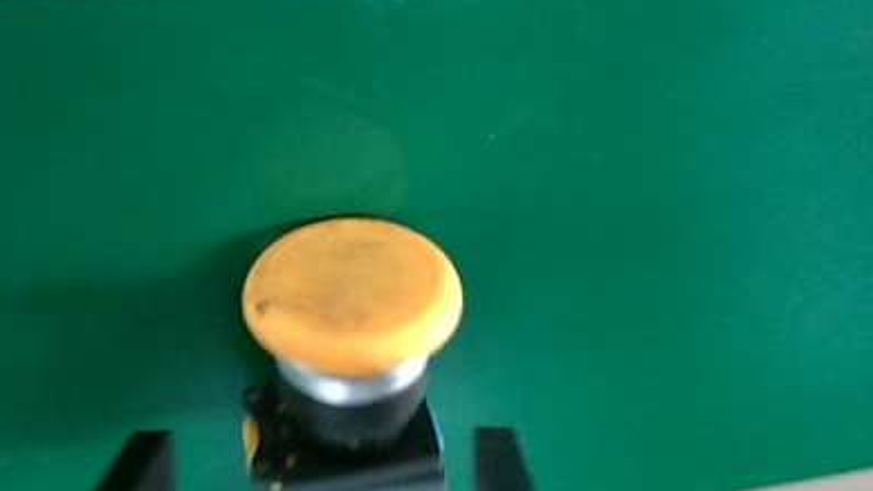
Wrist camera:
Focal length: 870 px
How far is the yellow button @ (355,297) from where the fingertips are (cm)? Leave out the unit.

3.5

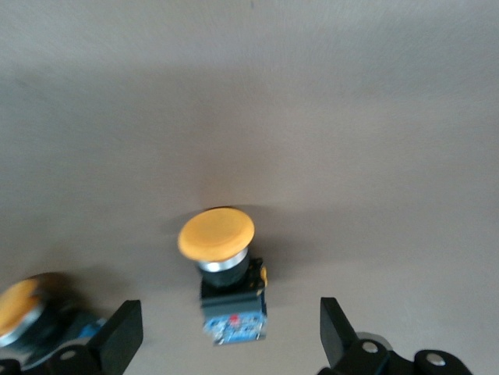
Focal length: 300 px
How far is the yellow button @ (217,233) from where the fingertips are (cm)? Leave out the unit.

4.2

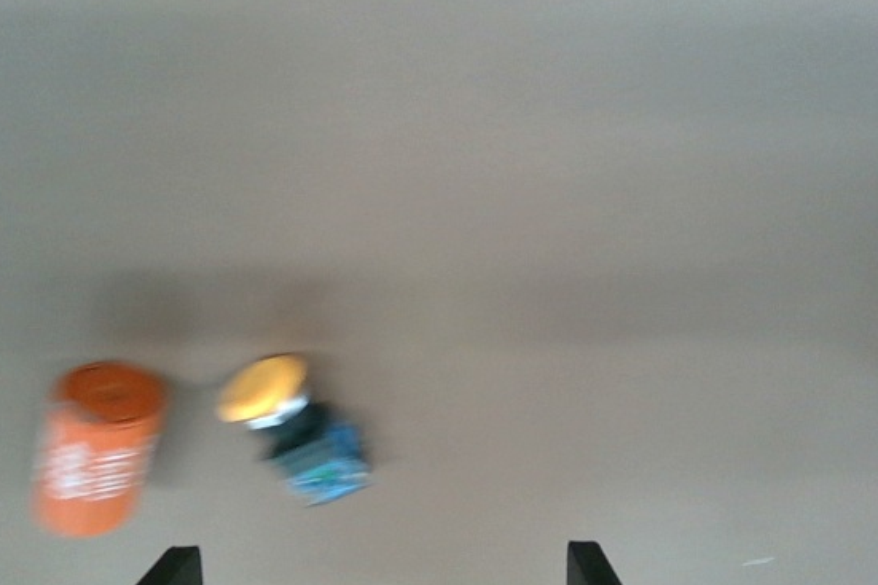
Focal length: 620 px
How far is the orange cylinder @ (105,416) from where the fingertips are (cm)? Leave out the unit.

18.2

